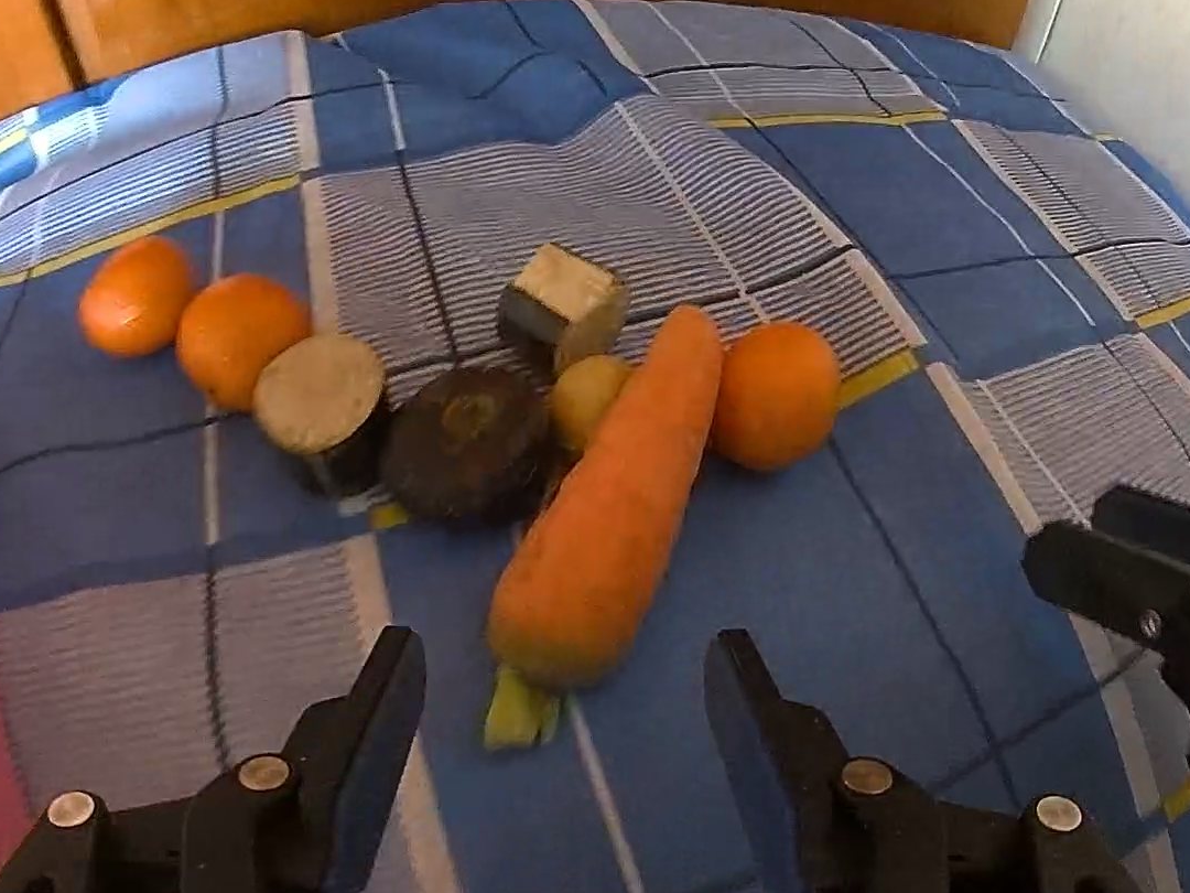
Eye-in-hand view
### If you measured straight from the carrot at (576, 589) to the orange at (778, 375) with a ruler, what would you get in cm?
7.5 cm.

### What does the carrot at (576, 589) measure across in cm?
2.5 cm.

### Need the farther of the orange at (778, 375) and the carrot at (576, 589) from the camera.
The orange.

